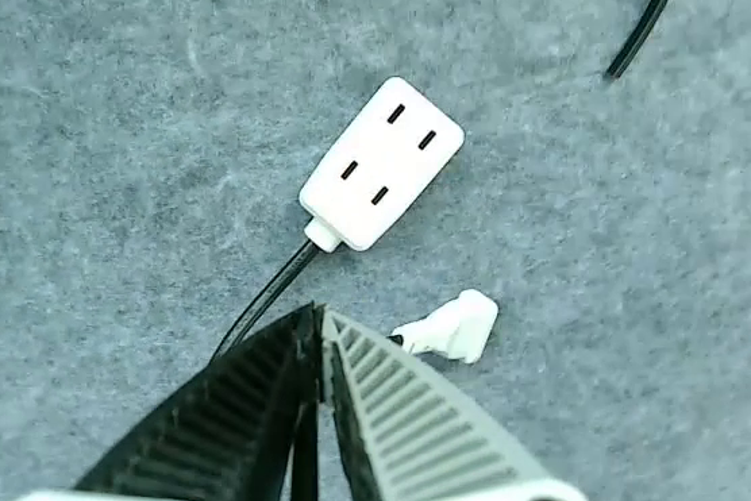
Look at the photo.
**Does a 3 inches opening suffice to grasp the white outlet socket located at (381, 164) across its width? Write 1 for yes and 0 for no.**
1

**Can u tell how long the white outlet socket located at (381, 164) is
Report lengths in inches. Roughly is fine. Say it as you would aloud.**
two inches

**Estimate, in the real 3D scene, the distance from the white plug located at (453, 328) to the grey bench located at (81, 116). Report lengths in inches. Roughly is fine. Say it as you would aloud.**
six inches

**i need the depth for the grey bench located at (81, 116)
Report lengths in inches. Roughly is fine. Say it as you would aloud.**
eight inches

